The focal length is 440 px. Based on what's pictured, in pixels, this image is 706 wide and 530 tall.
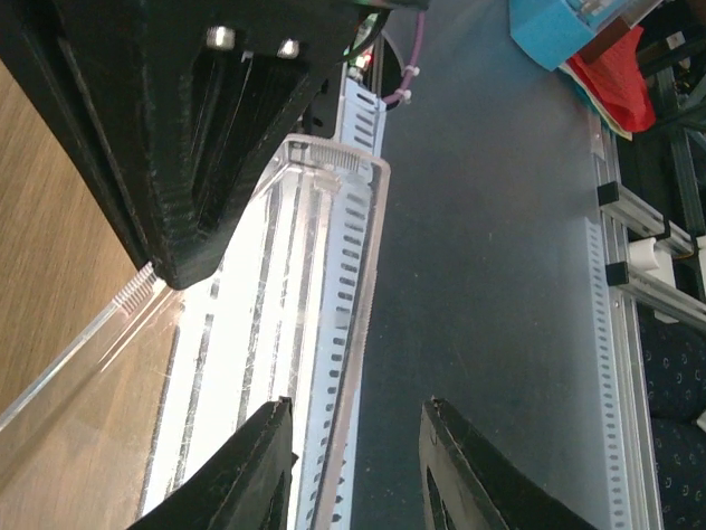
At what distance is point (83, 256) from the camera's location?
0.226 m

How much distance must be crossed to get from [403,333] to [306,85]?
10.31 inches

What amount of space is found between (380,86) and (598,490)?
1.510 feet

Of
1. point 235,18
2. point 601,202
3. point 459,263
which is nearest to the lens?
point 235,18

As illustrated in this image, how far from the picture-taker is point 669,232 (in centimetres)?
66.7

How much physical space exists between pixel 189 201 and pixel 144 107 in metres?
0.027

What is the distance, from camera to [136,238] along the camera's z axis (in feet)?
0.350

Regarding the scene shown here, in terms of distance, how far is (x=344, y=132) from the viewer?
35.3 centimetres

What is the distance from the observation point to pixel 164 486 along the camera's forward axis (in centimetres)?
22.4

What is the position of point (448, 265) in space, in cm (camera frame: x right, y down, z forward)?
(8.5, 0.1, 39.1)

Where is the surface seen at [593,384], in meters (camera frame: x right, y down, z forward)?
(0.272, 0.134, 0.491)

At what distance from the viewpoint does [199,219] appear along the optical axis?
0.109 meters

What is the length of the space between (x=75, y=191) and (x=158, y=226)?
0.175 meters

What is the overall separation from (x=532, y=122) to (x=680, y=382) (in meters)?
0.553

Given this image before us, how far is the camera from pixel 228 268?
271mm

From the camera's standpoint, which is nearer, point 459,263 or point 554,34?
point 459,263

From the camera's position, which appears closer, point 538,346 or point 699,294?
point 538,346

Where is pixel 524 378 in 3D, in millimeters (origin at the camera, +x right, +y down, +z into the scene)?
(165, 109, 420)

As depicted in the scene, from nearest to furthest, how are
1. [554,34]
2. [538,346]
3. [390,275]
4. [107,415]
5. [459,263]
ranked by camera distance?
[107,415] < [390,275] < [459,263] < [538,346] < [554,34]

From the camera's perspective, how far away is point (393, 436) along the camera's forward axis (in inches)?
12.41

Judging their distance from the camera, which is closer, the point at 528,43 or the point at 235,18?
the point at 235,18

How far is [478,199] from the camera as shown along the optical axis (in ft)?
1.444

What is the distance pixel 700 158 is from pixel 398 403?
3789 mm
